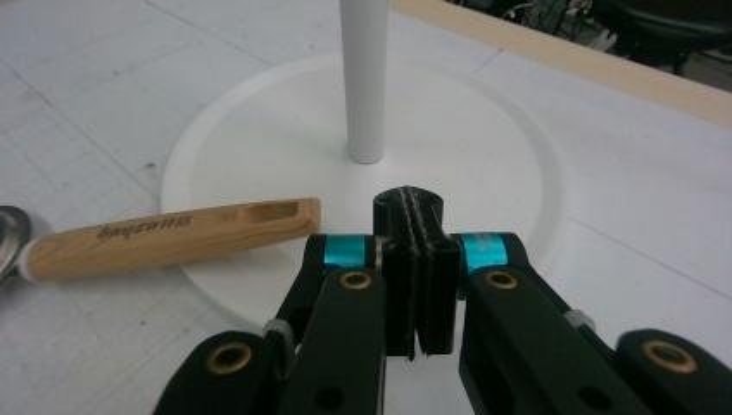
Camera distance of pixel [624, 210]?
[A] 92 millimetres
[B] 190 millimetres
B
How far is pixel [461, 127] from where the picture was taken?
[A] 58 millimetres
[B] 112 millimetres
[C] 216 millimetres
C
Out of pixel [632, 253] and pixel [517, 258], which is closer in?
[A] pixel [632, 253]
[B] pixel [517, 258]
B
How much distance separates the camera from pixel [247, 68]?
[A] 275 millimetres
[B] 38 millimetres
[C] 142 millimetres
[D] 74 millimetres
A
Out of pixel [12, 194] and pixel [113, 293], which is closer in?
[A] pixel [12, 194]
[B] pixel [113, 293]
B
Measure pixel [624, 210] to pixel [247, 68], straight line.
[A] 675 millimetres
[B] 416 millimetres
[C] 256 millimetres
C
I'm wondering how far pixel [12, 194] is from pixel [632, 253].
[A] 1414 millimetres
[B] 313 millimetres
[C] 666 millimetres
B
